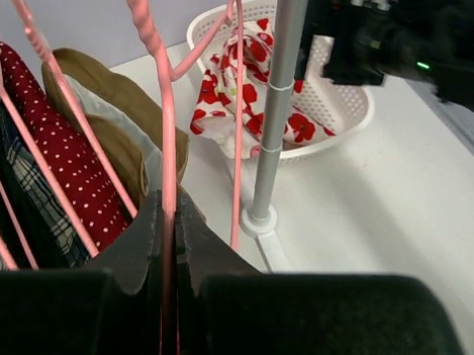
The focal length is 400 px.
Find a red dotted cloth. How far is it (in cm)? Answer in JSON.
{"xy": [69, 154], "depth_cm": 34.0}
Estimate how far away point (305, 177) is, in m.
0.676
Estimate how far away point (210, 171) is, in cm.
69.7
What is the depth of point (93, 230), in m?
0.303
